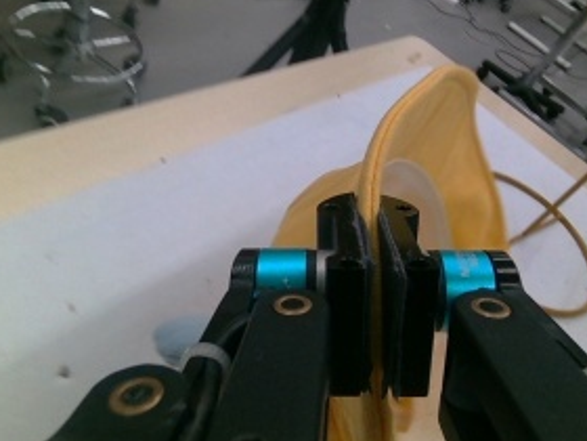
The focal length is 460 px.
Prompt: I need the depth offset of the point at (516,89) relative to the yellow brim at (420,131), please. Answer in inches. Return JSON.
Response: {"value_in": 74.8}

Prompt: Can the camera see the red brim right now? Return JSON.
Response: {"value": false}

